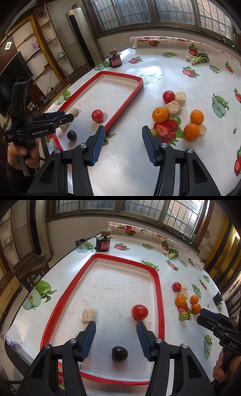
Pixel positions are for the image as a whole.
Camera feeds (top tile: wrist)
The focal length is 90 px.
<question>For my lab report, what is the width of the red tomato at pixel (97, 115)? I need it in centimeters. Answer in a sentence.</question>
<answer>The breadth of the red tomato at pixel (97, 115) is about 3 centimeters.</answer>
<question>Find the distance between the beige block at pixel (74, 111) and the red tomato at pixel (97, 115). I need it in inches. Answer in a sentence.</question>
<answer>Between the beige block at pixel (74, 111) and the red tomato at pixel (97, 115), the distance is 4 inches.</answer>
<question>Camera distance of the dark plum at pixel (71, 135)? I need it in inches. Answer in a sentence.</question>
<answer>Looking through the camera, the dark plum at pixel (71, 135) is about 8 inches away.</answer>
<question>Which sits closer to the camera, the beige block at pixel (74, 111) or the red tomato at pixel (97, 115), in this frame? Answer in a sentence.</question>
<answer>Comparing the beige block at pixel (74, 111) and the red tomato at pixel (97, 115), the smaller distance from the camera belongs to the red tomato.</answer>
